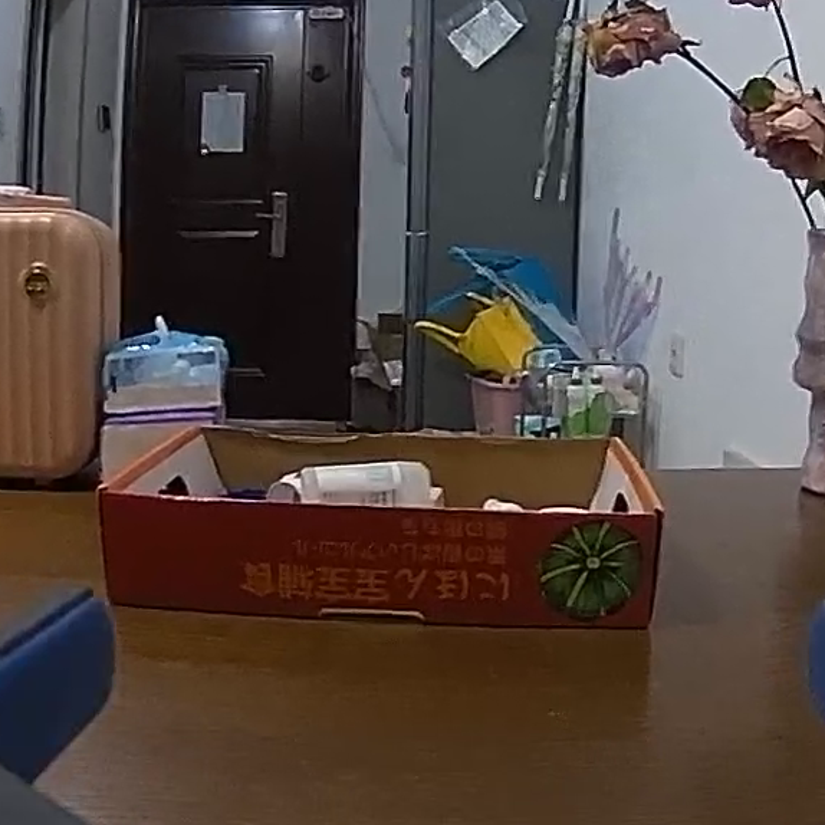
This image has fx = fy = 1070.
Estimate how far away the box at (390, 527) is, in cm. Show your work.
True size ≈ 31.9 cm
Opposite edges: (100, 517), (660, 537)
Apparent size = √((660 - 100)² + (537 - 517)²) = 560 px
Distance from the camera = focal length × true size / apparent size = 1070 × 31.9 / 560 = 61.0 cm
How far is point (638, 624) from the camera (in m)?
0.59
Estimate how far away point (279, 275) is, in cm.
504.4
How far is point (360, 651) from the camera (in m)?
0.55
